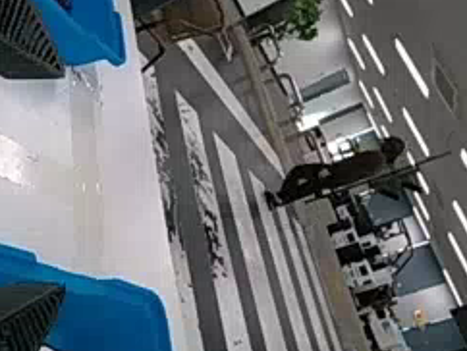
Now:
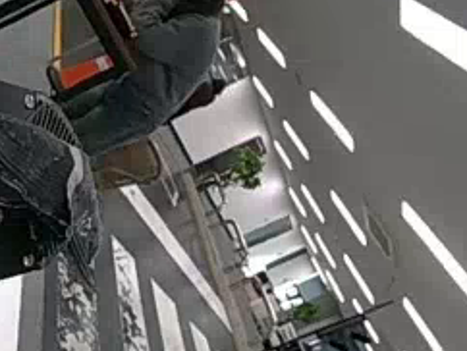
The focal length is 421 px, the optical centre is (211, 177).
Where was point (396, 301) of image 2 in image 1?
[453, 152]
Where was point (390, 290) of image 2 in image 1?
[448, 142]
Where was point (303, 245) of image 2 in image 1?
[360, 100]
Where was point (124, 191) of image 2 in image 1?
[182, 47]
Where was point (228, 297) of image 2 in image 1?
[283, 150]
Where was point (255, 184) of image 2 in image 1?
[312, 35]
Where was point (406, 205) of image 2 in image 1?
out of view
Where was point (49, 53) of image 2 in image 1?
out of view
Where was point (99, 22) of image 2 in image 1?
out of view
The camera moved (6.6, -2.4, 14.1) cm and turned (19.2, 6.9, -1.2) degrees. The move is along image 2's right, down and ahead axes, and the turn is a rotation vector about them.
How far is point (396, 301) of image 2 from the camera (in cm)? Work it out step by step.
Match in image 1: (453, 152)
Lens distortion: small
Without the rotation = (453, 152) rotated by (-19.2, -6.9, 1.2) degrees = (396, 298)
Shift in y = 298 - 301 = -3 px, too small to triangulate
Estimated depth ~ 656.0 cm
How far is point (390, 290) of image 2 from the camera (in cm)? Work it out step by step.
Match in image 1: (448, 142)
Lens distortion: small
Without the rotation = (448, 142) rotated by (-19.2, -6.9, 1.2) degrees = (390, 288)
Shift in y = 288 - 290 = -2 px, too small to triangulate
Estimated depth ~ 659.6 cm
